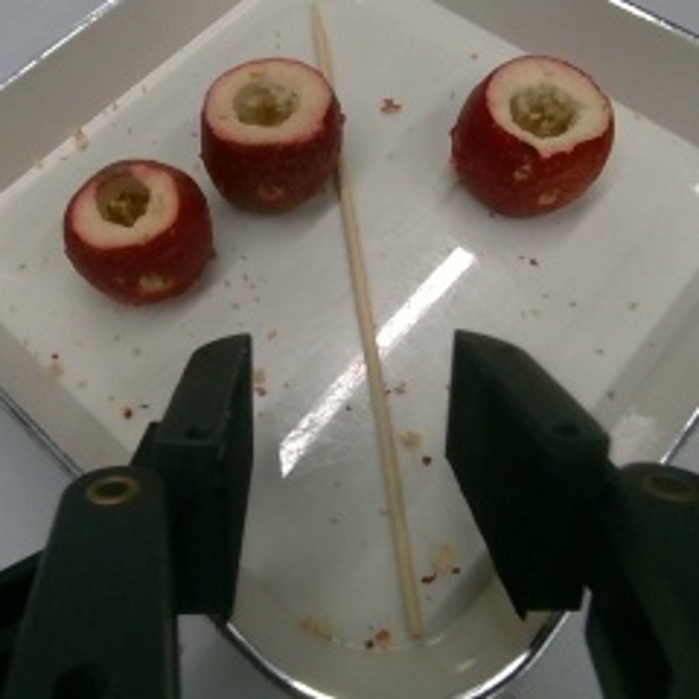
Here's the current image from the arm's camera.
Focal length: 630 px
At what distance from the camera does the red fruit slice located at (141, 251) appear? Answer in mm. The camera is separated from the red fruit slice located at (141, 251) by 118 millimetres.
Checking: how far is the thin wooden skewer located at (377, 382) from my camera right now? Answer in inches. The thin wooden skewer located at (377, 382) sits 5 inches from the camera.
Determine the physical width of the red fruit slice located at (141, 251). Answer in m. Side to side, the width of the red fruit slice located at (141, 251) is about 0.03 metres.
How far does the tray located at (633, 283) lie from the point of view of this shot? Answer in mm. The distance between the lens and the tray located at (633, 283) is 129 millimetres.
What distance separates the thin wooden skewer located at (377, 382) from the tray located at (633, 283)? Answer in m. The actual distance between the thin wooden skewer located at (377, 382) and the tray located at (633, 283) is close to 0.06 metres.
